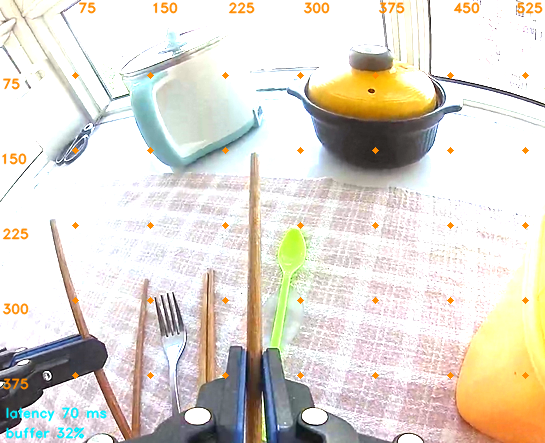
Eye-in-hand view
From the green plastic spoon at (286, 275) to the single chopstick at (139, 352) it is 15.1 cm.
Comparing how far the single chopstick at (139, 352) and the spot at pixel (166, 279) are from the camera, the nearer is the single chopstick at (139, 352).
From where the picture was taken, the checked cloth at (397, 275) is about 24.8 cm away.
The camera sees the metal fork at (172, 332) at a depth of 25.4 cm.
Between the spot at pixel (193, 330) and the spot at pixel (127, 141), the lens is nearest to the spot at pixel (193, 330).
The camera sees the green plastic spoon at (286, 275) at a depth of 25.4 cm.
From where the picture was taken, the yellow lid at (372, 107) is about 27.8 cm away.
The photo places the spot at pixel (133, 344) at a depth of 25.5 cm.
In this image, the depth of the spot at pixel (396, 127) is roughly 27.5 cm.
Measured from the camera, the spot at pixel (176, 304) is 27.1 cm away.
